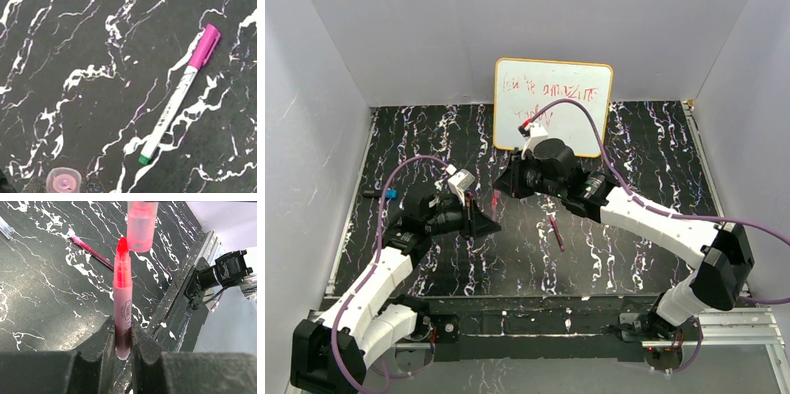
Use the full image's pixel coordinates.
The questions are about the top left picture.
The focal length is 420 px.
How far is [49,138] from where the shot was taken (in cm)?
45.8

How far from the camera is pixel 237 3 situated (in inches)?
15.88

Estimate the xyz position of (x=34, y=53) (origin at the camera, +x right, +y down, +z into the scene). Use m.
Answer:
(-0.113, -0.050, 0.500)

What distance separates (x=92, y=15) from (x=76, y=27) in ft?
0.08

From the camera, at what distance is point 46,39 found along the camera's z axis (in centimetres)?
49.7

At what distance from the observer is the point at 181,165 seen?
0.38 m

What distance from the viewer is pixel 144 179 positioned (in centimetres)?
39.6

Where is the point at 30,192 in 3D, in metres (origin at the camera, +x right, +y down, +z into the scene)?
(-0.029, 0.029, 0.122)

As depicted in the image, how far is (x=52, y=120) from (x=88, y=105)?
0.05m

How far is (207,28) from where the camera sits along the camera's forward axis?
39.8 cm

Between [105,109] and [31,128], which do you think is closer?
[105,109]

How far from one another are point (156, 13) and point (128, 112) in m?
0.10

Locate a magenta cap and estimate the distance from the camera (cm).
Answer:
[204,47], 39.6 cm

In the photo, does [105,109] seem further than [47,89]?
No

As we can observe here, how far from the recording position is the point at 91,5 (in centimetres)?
48.0

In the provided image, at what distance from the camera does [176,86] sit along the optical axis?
16.06 inches

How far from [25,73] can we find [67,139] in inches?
4.15
